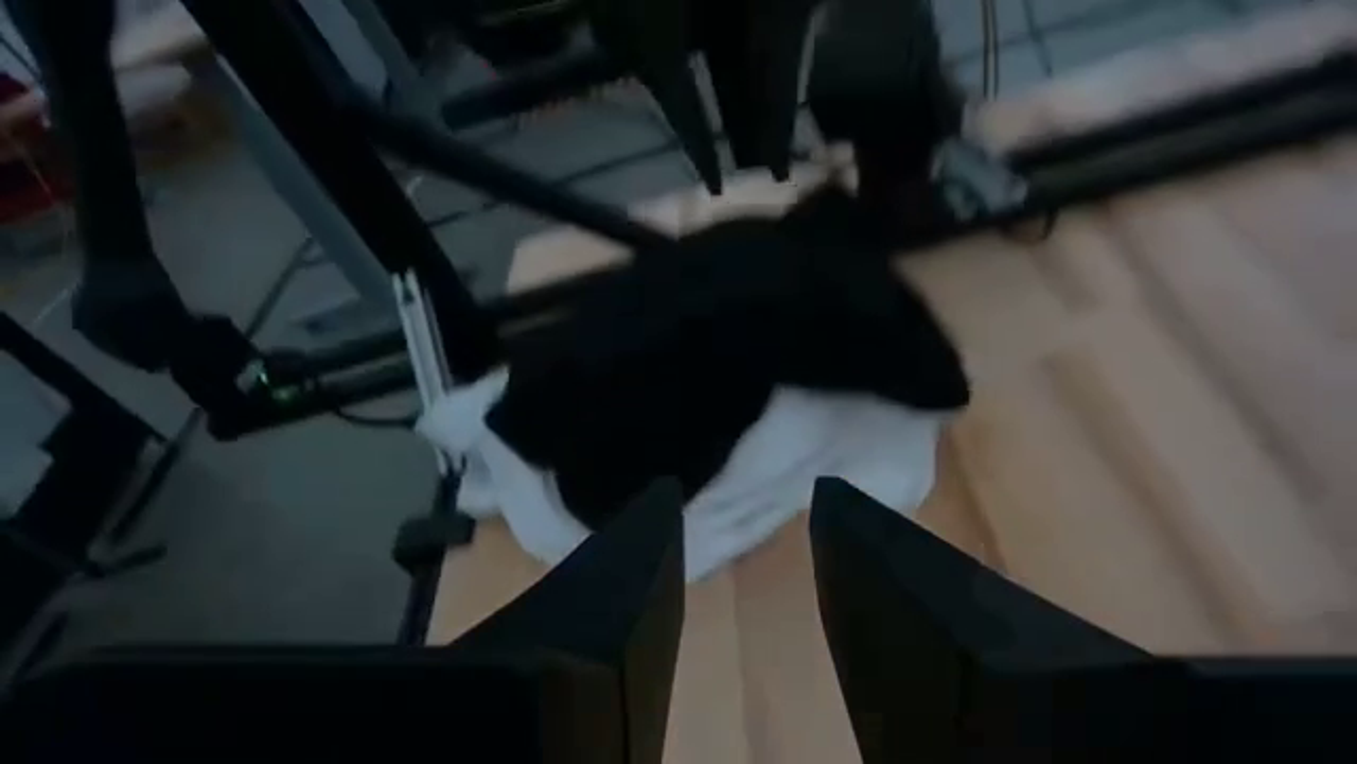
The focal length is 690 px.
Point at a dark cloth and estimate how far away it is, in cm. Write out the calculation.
Position in the image: (755, 310)
Edges: (495, 431), (911, 291)
Span in the image = √((911 - 495)² + (431 - 291)²) = 439 px
True span ≈ 23.8 cm
Distance from the camera = focal length · true span / span in the image = 690 · 23.8 / 439 = 37.4 cm
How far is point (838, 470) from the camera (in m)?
0.391
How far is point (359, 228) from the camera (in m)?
0.482
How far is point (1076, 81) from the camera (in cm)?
59.5
